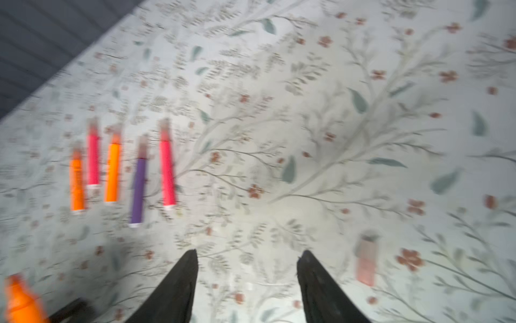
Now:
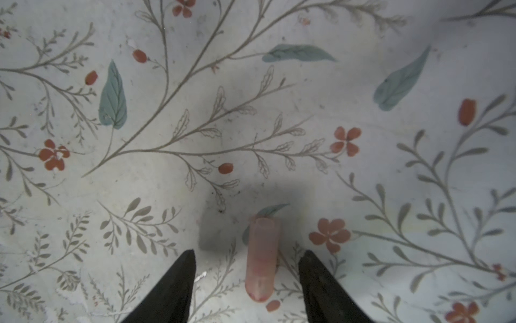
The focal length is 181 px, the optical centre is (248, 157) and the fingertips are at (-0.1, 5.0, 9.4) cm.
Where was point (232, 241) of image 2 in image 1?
[346, 252]
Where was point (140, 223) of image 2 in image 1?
[294, 233]
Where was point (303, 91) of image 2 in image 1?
[389, 179]
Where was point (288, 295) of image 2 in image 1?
[382, 295]
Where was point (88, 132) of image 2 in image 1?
[275, 183]
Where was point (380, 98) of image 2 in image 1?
[433, 188]
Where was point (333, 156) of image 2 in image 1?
[409, 213]
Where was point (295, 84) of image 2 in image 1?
[385, 175]
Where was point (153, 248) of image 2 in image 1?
[299, 248]
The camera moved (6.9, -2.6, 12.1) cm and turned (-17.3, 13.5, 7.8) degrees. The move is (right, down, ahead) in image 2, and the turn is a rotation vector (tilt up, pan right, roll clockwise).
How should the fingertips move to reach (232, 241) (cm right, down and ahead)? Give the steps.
Match in image 1: (346, 252)
Lens distortion: small
With the camera's turn undone = (346, 252) rotated by (17.3, -13.5, -7.8) degrees = (297, 176)
Disparity in x = 297 - 232 = 65 px
Pixels from centre = 297 - 248 = 49 px
Depth = (focal length * move right - pixels from centre * move ahead) / disparity = (181 * 6.9 - 49 * 12.1) / 65 = (1248.9 - 592.9) / 65 = 656 / 65 = 10.1 cm
Right of the camera ≈ -0.9 cm
Down from the camera ≈ 4.4 cm
Offset = (right, down, depth) - fingertips = (-0.9, 4.4, 10.1) - (-0.1, 5.0, 9.4) = (-0.8, -0.6, 0.7) cm
Would the fingertips close on that exact spot? maybe
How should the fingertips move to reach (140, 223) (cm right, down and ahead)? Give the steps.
Match in image 1: (294, 233)
Lens distortion: small
With the camera's turn undone = (294, 233) rotated by (17.3, -13.5, -7.8) degrees = (254, 170)
Disparity in x = 254 - 140 = 114 px
Pixels from centre = 254 - 248 = 6 px
Depth = (focal length * move right - pixels from centre * move ahead) / disparity = (181 * 6.9 - 6 * 12.1) / 114 = (1248.9 - 72.6) / 114 = 1176.3 / 114 = 10.3 cm
Right of the camera ≈ -6.1 cm
Down from the camera ≈ 3.6 cm
Offset = (right, down, depth) - fingertips = (-6.1, 3.6, 10.3) - (-0.1, 5.0, 9.4) = (-6.0, -1.4, 0.9) cm
Would the fingertips close on that exact spot? no
